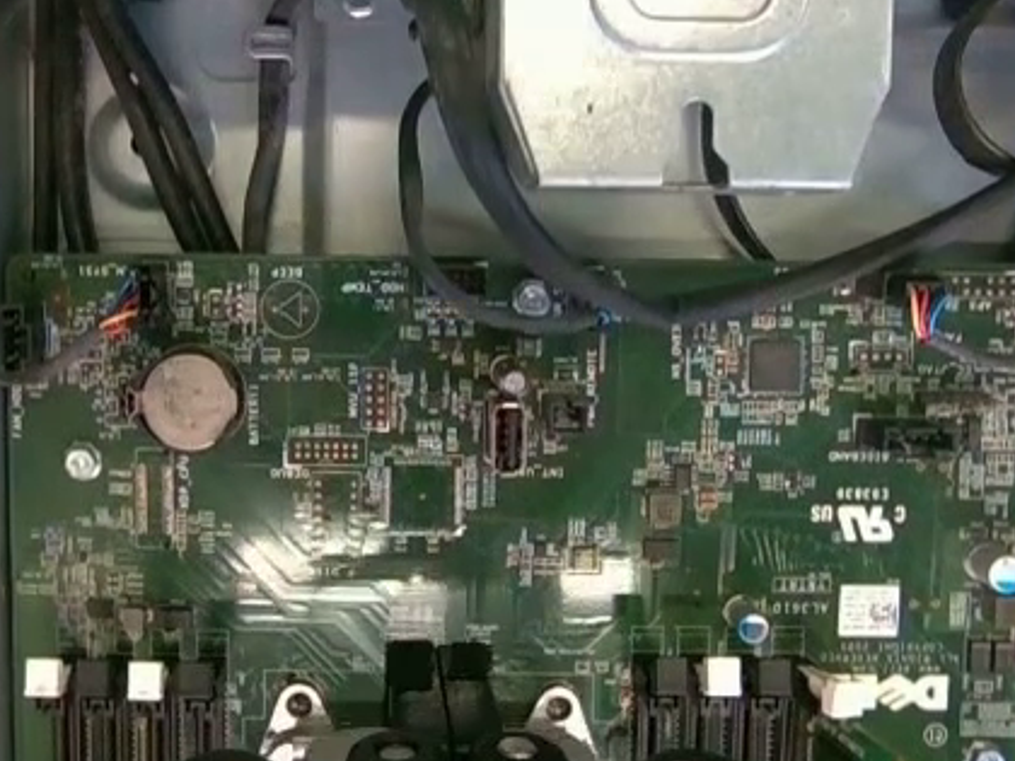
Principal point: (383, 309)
Camera-frame coordinates of the coin battery (x right, y up, z backward), in millimetres?
=> -39, -18, -196
